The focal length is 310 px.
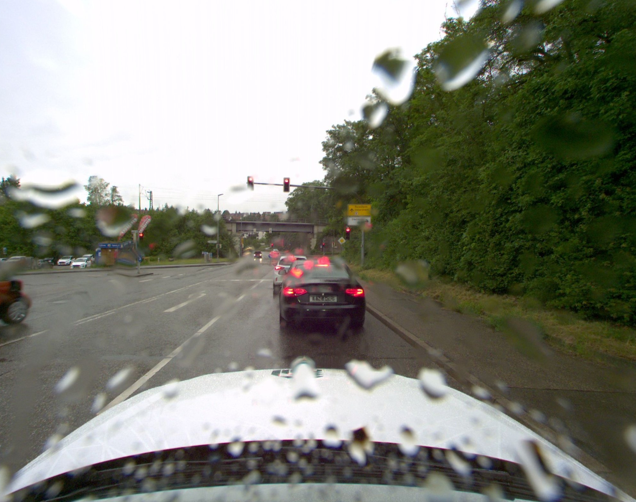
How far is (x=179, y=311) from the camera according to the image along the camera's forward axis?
7860 mm

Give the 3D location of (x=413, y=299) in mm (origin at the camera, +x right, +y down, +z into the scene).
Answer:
(2943, 1497, 9973)

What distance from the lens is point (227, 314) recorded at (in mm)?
7421

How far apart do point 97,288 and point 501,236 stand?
15.9 meters

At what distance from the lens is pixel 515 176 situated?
7872mm

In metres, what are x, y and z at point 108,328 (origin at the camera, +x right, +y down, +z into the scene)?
(-4.37, 1.58, 6.07)

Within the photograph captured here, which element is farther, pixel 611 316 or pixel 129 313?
pixel 129 313

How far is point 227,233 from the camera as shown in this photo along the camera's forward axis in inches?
2617

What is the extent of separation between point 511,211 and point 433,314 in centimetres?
351

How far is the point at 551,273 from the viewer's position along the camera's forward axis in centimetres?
657

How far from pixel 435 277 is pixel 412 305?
11.0ft

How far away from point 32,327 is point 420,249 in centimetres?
1231

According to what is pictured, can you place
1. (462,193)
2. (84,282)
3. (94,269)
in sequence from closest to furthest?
(462,193)
(84,282)
(94,269)

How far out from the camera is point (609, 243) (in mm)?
5597

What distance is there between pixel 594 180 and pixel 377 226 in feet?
61.0

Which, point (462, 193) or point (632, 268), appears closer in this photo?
point (632, 268)

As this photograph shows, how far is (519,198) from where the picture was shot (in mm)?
7018

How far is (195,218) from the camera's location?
2676 inches

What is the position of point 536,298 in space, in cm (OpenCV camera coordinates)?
(460, 99, 700)

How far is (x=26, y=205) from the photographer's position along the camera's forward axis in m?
56.2

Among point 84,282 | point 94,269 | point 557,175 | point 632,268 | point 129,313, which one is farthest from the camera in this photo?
point 94,269

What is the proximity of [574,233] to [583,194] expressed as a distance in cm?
71

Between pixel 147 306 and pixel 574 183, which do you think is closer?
pixel 574 183
